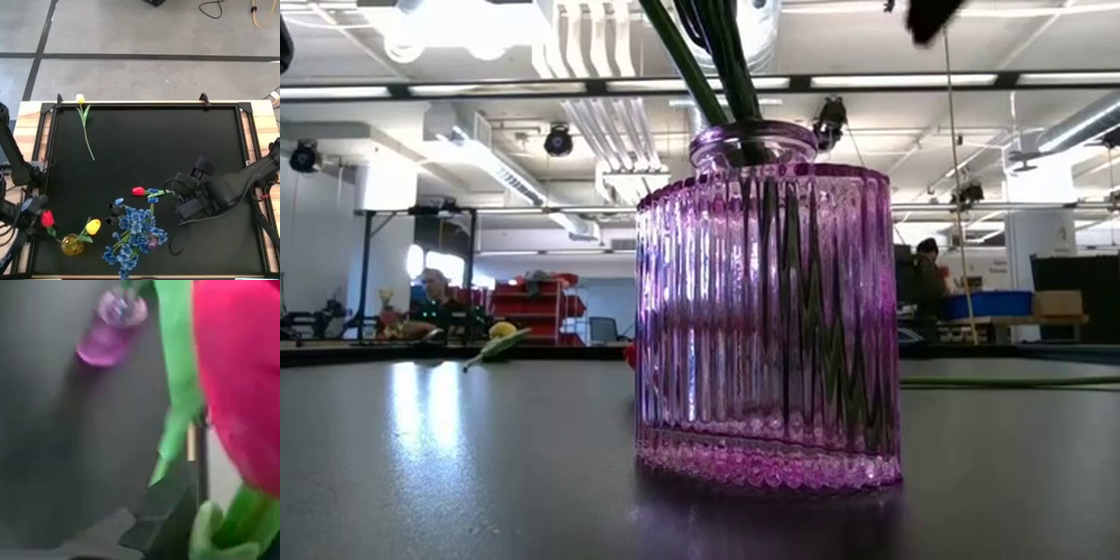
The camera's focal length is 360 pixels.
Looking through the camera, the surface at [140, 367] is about 45.9 cm away.
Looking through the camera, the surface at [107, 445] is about 37.9 cm away.
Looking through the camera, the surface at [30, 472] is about 33.3 cm away.
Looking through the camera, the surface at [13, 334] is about 40.3 cm away.
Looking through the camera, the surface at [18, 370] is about 38.2 cm away.
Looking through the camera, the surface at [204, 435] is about 44.4 cm away.
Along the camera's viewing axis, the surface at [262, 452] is 6.4 cm out.
